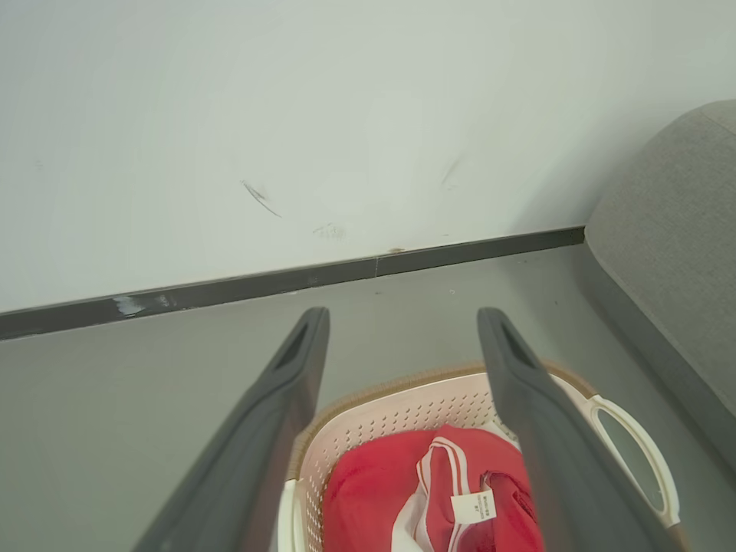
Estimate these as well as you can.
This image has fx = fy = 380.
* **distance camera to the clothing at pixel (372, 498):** 31.2 cm
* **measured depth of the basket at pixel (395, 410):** 35.1 cm
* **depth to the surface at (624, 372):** 49.6 cm
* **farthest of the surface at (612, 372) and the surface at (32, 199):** The surface at (612, 372)
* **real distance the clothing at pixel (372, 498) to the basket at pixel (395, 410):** 7.4 cm
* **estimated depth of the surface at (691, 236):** 37.1 cm
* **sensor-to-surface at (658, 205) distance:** 40.6 cm
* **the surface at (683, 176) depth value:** 37.7 cm
